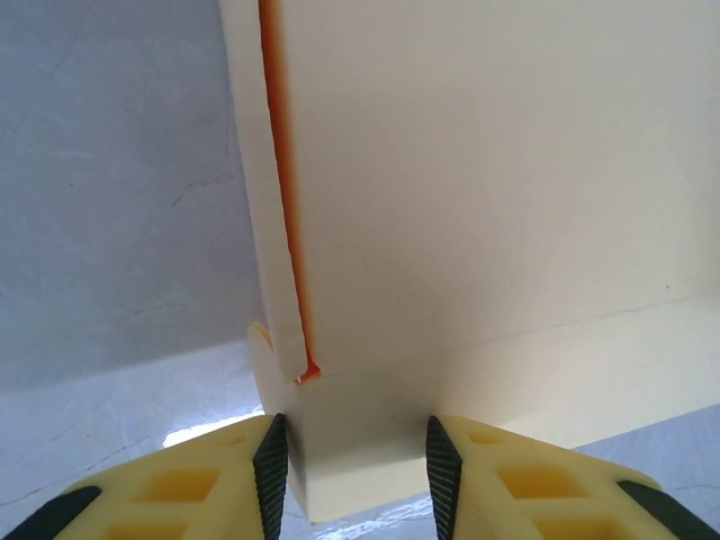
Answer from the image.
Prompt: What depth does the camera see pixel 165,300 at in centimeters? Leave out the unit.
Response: 10.6

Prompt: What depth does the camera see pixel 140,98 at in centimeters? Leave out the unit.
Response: 9.4

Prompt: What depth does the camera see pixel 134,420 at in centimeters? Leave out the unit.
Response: 11.1

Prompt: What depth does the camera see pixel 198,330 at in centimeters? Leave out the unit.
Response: 11.0

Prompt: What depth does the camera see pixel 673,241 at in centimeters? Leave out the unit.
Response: 10.0

